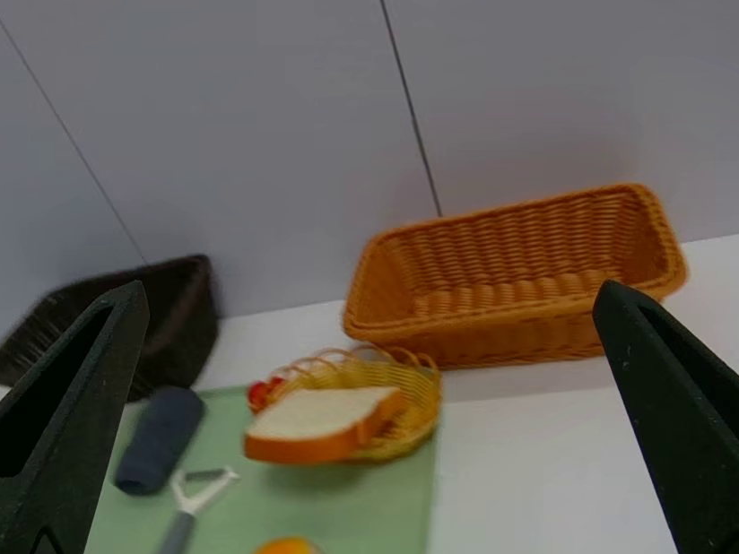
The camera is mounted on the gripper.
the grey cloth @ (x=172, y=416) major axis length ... 12 centimeters
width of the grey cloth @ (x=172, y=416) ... 5 centimeters
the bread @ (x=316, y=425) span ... 12 centimeters
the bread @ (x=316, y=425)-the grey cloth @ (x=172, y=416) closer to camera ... the bread
